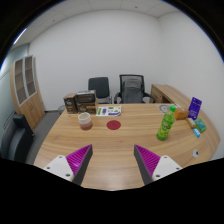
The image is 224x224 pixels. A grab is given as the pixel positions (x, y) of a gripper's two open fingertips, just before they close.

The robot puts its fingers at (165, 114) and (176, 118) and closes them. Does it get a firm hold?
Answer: No

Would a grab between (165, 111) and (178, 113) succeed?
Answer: Yes

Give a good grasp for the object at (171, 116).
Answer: [[165, 110], [177, 114]]

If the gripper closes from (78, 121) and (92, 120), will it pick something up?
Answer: Yes

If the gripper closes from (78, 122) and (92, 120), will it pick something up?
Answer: Yes

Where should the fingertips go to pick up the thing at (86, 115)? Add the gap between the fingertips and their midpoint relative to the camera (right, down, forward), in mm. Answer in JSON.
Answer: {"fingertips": [[78, 122], [92, 118]], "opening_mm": 90, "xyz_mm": [-168, 54, 515]}

